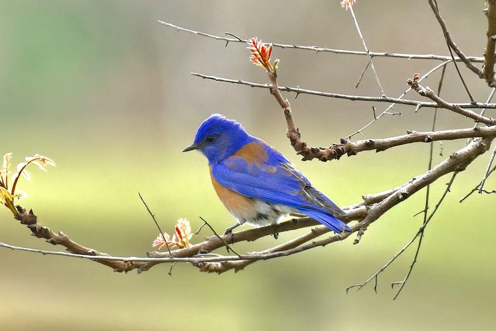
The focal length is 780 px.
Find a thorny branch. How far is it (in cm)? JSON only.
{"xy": [288, 248], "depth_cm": 59.8}
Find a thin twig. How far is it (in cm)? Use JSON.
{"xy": [332, 50], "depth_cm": 61.9}
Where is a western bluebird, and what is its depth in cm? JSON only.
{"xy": [258, 177], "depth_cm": 73.6}
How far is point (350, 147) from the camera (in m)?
0.55
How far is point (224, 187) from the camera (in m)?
0.75
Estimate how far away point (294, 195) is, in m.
0.70
